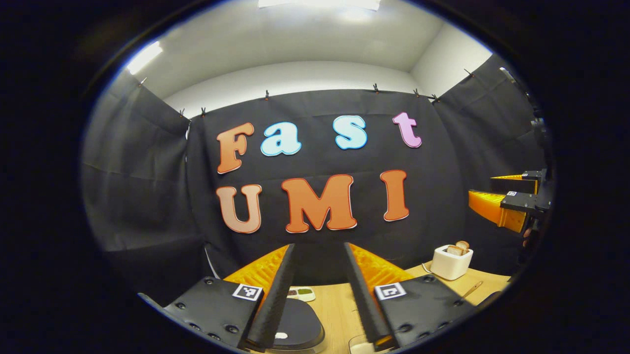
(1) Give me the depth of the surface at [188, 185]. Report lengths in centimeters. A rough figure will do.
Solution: 87
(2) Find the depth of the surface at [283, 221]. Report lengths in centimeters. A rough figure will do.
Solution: 80
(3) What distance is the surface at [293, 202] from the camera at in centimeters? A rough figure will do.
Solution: 80
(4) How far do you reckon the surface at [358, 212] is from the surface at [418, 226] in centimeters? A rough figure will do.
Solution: 34
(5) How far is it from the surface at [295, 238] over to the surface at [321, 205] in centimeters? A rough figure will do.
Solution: 25
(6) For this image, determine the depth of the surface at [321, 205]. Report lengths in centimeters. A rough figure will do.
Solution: 77
